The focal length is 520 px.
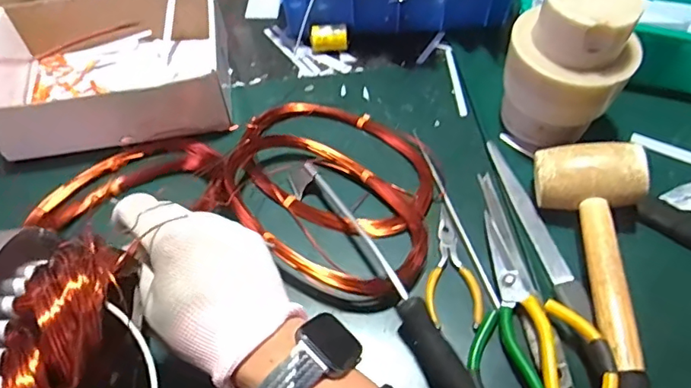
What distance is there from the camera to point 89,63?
2.103 feet

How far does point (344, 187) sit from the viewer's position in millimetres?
518

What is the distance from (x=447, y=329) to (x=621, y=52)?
291mm

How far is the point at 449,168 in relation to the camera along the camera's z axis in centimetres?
54.1

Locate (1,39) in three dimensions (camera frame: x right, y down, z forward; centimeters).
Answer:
(-38.6, -17.3, 58.7)

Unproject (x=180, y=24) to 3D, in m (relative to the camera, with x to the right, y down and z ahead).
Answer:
(-0.201, -0.206, 0.637)

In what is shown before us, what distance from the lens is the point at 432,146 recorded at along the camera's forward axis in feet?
1.841

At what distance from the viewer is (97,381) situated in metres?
0.391

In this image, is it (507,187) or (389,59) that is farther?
(389,59)

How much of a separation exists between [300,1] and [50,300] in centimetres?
46.3

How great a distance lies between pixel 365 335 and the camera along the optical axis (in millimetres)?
446

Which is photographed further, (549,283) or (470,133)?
(470,133)

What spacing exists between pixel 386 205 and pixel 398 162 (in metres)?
0.059

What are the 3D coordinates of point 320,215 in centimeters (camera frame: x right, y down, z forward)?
(-2.5, 2.1, 50.6)

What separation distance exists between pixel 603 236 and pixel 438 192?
0.153 meters

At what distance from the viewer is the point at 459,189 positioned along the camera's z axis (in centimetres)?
52.4

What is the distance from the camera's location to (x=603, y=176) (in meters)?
0.452

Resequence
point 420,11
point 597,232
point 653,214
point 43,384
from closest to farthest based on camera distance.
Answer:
point 43,384, point 597,232, point 653,214, point 420,11

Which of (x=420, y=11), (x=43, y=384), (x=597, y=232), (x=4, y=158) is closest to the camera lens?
(x=43, y=384)

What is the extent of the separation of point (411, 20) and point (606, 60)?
0.869 feet

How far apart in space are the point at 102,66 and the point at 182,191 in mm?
216

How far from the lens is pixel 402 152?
556mm

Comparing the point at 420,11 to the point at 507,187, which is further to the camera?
the point at 420,11
